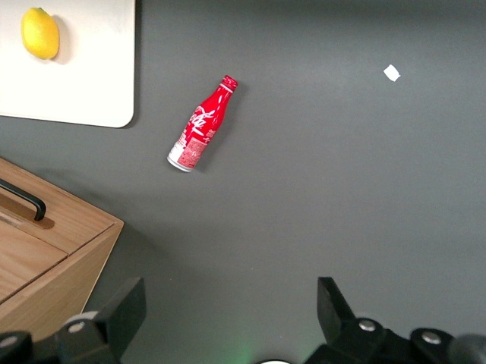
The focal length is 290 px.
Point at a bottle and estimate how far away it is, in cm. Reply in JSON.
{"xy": [205, 123], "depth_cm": 51.0}
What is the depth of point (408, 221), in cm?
58.8
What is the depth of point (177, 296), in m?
0.643
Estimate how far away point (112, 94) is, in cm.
55.3
